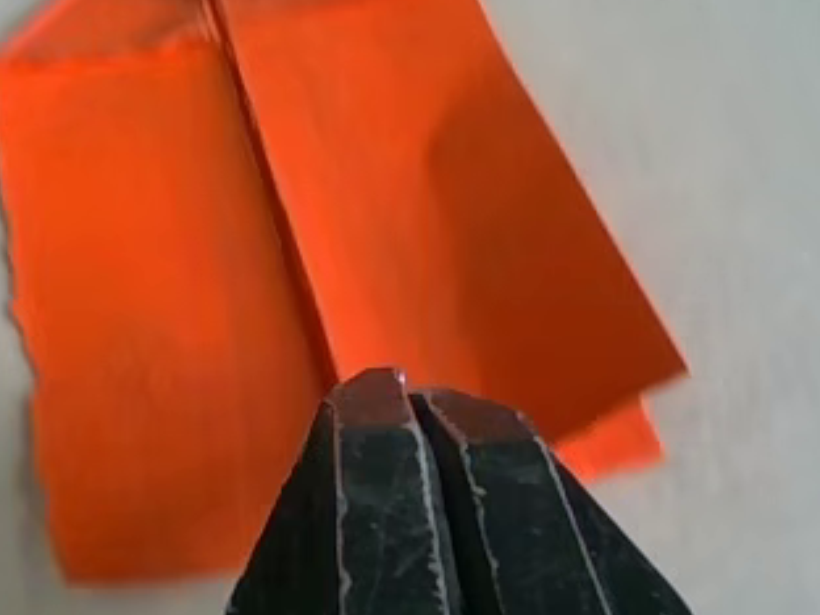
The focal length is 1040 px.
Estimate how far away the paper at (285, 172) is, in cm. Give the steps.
True span ≈ 7.3 cm
Edges: (15, 303), (507, 66)
Apparent span = sqrt((507 - 15)^2 + (303 - 66)^2) = 546 px
Distance = focal length * true span / apparent span = 1040 * 7.3 / 546 = 13.9 cm
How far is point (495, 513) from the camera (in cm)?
7.0
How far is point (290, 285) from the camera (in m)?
0.128
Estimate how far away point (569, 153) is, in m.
0.136
